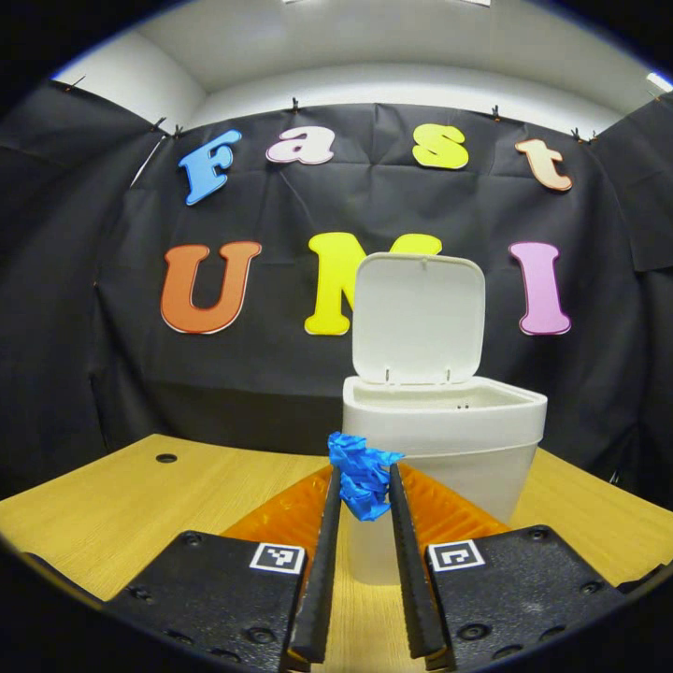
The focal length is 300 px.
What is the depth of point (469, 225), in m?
0.708
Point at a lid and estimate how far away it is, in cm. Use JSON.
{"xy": [418, 291], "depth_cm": 37.8}
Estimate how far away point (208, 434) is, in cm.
65.7
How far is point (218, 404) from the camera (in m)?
0.658
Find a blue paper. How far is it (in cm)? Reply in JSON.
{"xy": [364, 464], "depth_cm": 14.2}
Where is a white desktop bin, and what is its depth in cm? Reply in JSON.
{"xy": [430, 412], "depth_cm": 20.3}
